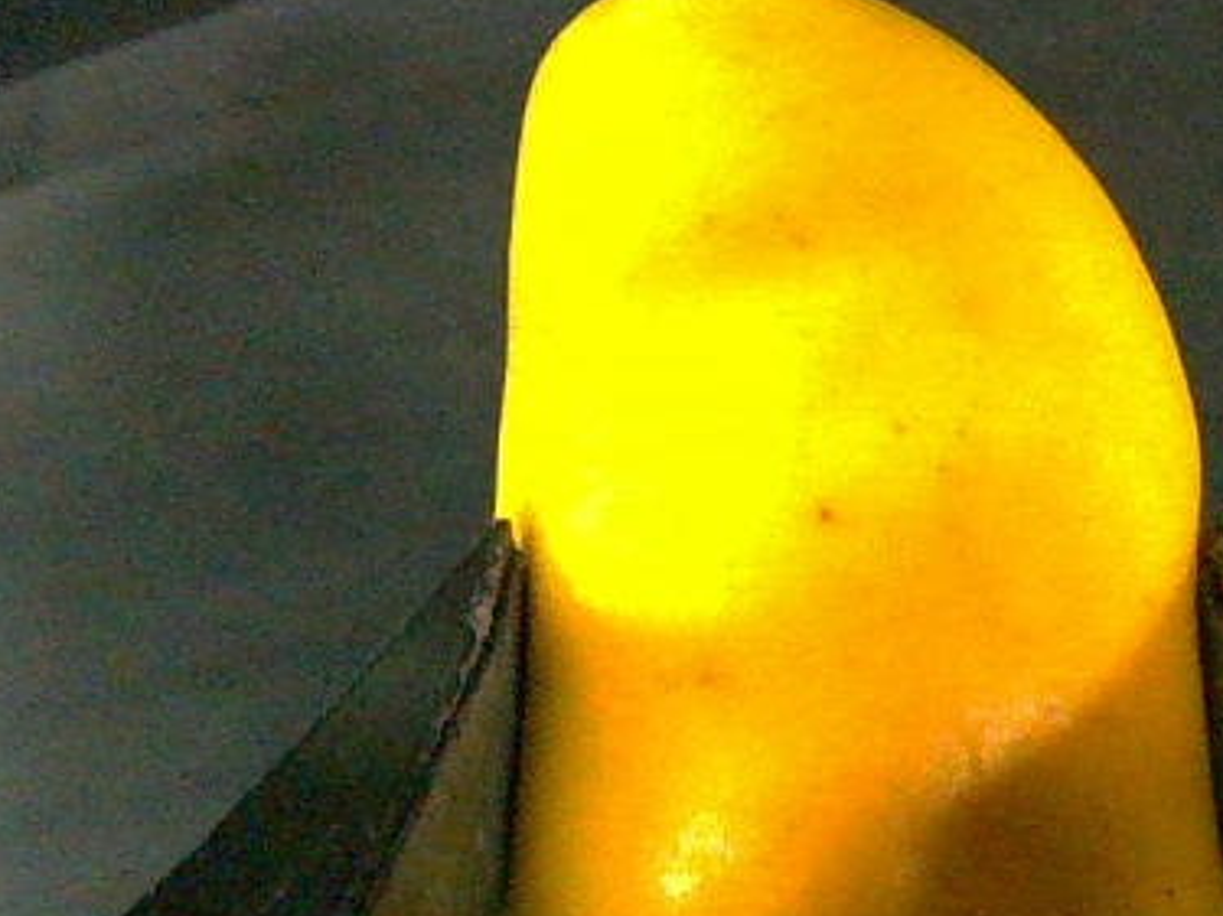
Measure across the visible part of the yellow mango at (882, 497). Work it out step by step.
True size ≈ 5.1 cm
Opposite edges: (500, 497), (1198, 497)
Size in the image = 1198 − 500 = 698 px
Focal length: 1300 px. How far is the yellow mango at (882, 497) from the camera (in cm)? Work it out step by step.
Depth = focal length × true size ÷ size in the image = 1300 × 5.1 ÷ 698 = 9.5 cm
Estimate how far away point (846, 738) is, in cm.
8.2
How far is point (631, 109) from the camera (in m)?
0.11
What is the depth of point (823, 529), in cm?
8.6
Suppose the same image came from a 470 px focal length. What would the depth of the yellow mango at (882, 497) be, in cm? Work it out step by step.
Depth = focal length × true size ÷ size in the image = 470 × 5.1 ÷ 698 = 3.4 cm
